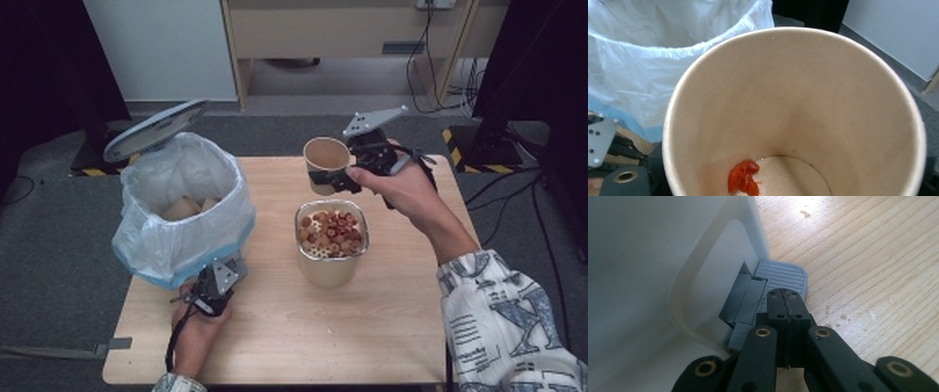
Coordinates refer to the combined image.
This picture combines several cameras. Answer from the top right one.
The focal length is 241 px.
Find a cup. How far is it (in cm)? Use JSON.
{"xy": [791, 140], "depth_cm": 16.0}
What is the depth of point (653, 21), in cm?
36.4
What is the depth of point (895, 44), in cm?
146.2
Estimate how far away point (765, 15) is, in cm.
28.9
